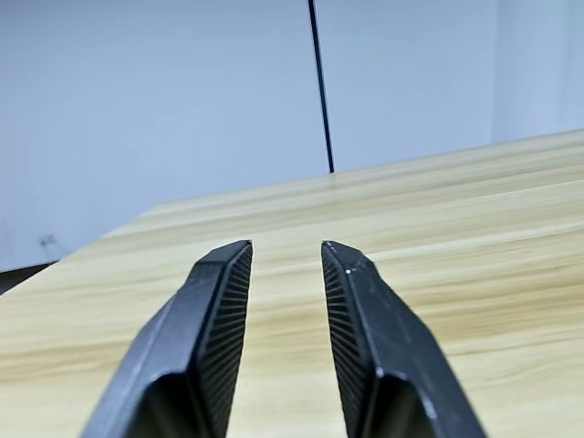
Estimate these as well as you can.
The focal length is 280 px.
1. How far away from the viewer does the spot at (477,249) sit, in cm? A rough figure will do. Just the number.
28
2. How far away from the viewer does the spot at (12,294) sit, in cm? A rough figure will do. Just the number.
40
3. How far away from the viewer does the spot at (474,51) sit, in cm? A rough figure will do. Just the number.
87
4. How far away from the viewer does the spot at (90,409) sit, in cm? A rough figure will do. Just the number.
19
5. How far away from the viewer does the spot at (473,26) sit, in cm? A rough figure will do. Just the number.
86
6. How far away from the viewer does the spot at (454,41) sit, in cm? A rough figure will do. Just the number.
87
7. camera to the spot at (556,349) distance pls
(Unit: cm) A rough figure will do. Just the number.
16
